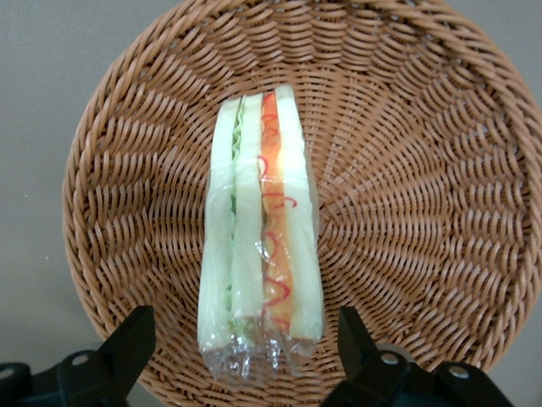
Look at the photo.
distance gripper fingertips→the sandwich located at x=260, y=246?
about 43 millimetres
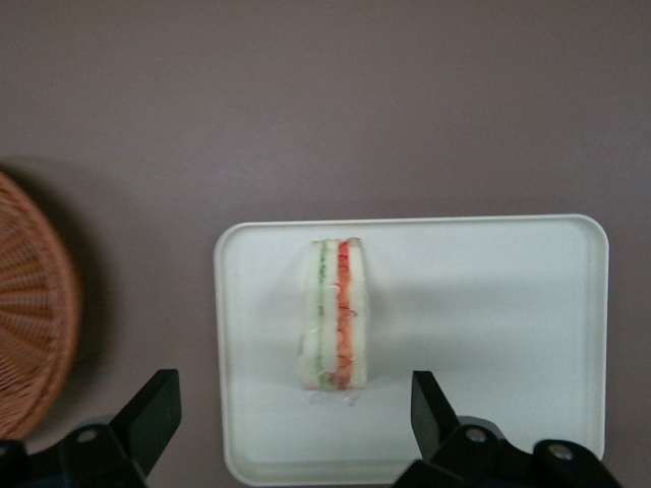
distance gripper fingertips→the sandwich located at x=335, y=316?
about 161 millimetres
